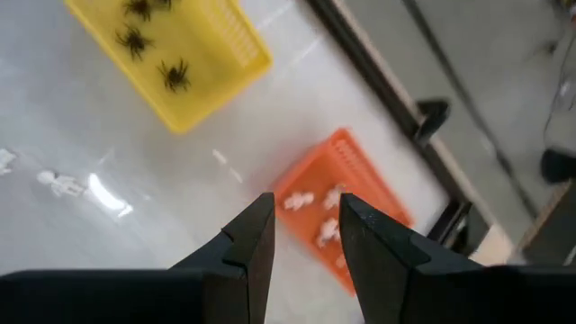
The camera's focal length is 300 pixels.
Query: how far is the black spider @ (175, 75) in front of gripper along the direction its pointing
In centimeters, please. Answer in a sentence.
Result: Along the gripper's pointing direction, the black spider @ (175, 75) lies ahead of the fingertips by 20.4cm.
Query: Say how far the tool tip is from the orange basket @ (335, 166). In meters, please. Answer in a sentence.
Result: The orange basket @ (335, 166) lies roughly 0.258m from the fingertips.
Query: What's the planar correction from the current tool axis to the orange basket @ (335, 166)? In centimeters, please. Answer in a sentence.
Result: Aligning the claw with the orange basket @ (335, 166) in the gripper's frame takes 5.0cm to the right and 7.8cm down.
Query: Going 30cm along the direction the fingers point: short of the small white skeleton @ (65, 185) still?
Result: no
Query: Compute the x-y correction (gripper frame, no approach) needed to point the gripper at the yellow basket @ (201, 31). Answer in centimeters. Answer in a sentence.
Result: Aligning the claw with the yellow basket @ (201, 31) in the gripper's frame takes 9.6cm to the left and 7.3cm up.
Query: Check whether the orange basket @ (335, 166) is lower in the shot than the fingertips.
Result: No.
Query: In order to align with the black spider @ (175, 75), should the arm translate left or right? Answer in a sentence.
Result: The black spider @ (175, 75) is positioned to the gripper's left.
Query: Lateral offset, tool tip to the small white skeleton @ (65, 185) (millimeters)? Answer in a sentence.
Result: Lining my fingers up with the small white skeleton @ (65, 185) takes a sideways move of 206mm to the left.
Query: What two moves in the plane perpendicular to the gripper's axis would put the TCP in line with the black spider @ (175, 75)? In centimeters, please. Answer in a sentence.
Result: To line the gripper up with the black spider @ (175, 75) in its own frame, it should move 11.9cm to the left and 3.3cm up.
